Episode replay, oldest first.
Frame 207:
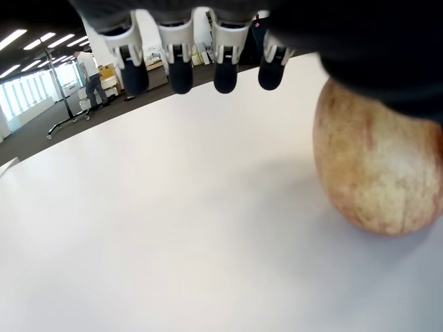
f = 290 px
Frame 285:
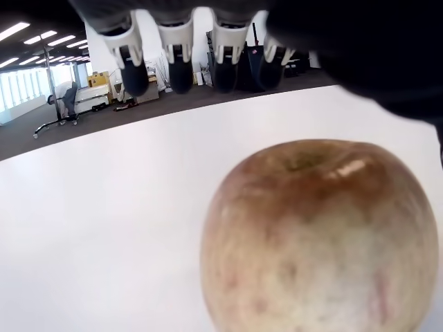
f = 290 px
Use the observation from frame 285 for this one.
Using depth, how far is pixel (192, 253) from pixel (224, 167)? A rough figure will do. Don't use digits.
Twelve centimetres.
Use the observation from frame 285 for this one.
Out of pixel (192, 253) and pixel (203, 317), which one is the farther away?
Pixel (192, 253).
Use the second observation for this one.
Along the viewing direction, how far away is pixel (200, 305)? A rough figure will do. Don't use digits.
Twelve centimetres.
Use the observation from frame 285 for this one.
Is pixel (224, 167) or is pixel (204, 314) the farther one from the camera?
Pixel (224, 167).
